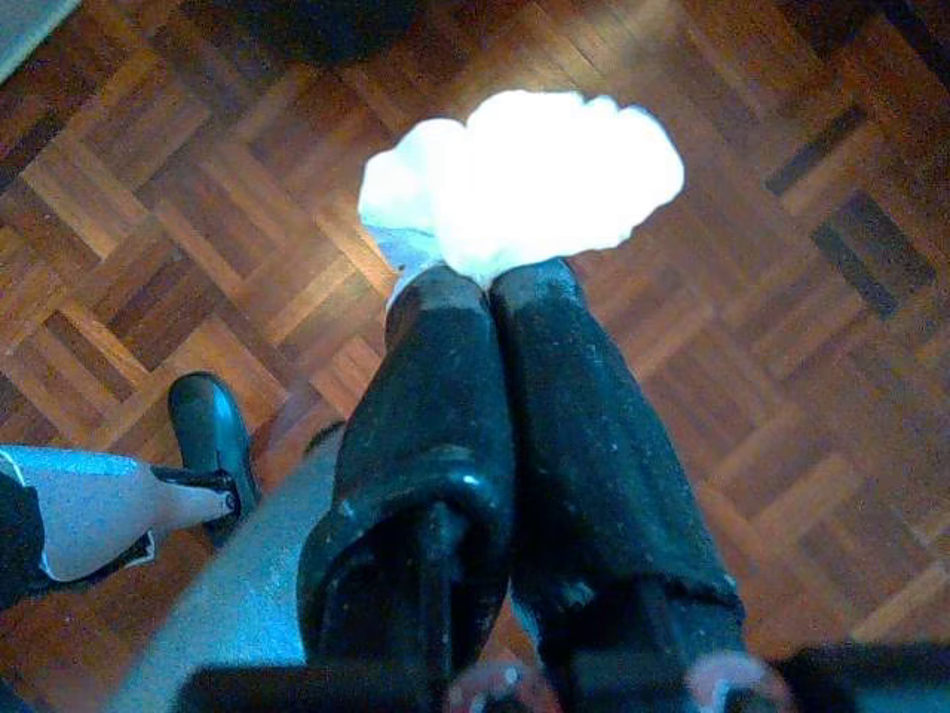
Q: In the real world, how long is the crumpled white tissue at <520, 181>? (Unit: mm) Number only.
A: 48
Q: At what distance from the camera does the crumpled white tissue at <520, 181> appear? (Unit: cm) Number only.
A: 8.1
